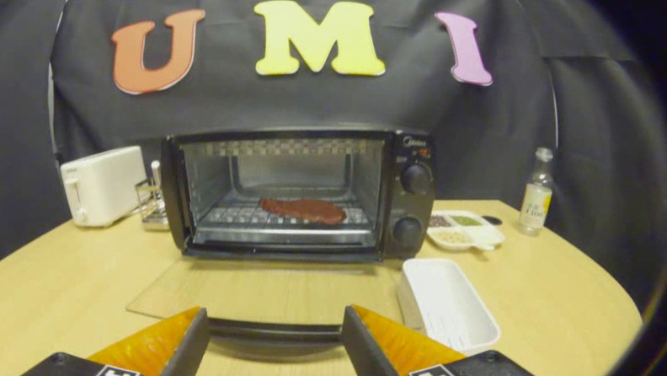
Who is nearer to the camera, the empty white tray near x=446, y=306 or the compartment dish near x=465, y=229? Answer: empty white tray
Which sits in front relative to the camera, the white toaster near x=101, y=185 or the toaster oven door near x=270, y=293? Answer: toaster oven door
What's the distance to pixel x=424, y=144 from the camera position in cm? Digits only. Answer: 30.9
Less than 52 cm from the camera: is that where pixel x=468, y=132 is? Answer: No.
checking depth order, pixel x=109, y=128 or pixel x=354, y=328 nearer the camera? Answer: pixel x=354, y=328
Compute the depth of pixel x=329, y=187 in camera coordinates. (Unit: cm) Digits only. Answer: 54.8
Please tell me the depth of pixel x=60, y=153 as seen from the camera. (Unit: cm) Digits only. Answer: 52.5
